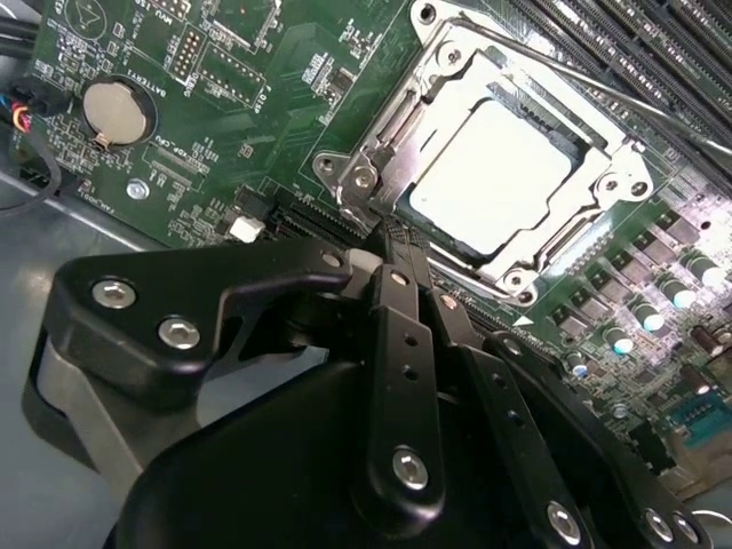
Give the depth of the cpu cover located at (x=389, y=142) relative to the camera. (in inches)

Depth: 5.8 in.

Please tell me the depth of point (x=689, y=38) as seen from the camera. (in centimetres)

About 13.2 cm.

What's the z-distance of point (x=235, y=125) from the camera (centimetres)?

That's 15.1 cm.

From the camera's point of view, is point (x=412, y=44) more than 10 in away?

No

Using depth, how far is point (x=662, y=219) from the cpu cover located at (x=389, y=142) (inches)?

approx 4.0 in

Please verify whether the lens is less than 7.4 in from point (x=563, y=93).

Yes

